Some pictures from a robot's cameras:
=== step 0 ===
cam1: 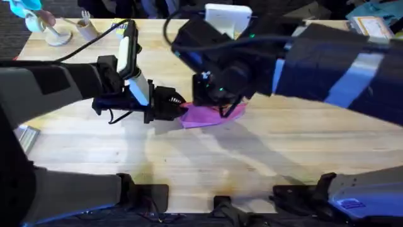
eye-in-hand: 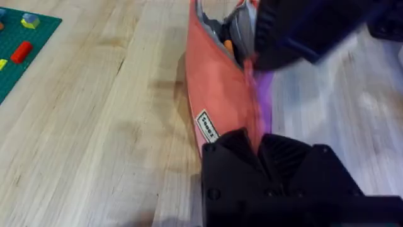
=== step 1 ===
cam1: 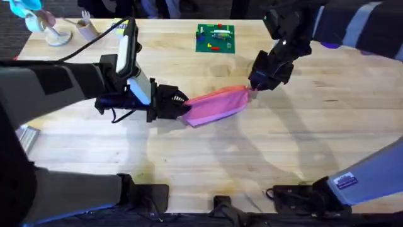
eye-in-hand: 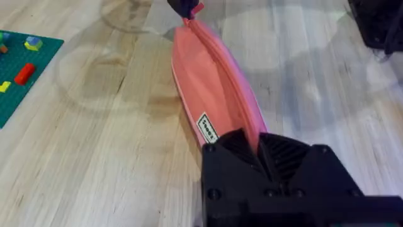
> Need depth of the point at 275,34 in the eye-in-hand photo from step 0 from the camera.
13.7 cm.
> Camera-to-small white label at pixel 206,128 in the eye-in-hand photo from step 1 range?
I'd estimate 21.7 cm.
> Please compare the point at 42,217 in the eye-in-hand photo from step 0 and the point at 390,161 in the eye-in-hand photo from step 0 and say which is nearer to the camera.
Closer: the point at 42,217 in the eye-in-hand photo from step 0
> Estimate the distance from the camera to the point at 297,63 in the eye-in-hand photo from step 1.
36.0 cm.
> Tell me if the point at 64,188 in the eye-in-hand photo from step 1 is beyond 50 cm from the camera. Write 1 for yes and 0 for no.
0
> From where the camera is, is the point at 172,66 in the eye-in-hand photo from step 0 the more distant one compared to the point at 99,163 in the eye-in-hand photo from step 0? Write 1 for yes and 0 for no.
1
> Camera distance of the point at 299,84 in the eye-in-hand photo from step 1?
Approximately 33.8 cm.
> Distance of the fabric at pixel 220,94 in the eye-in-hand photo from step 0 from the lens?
Roughly 20.8 cm.
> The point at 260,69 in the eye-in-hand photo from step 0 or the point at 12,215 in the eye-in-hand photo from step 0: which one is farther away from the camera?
Probably the point at 12,215 in the eye-in-hand photo from step 0.
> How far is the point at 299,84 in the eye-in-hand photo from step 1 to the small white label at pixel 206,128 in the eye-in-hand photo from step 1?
approx 19.4 cm
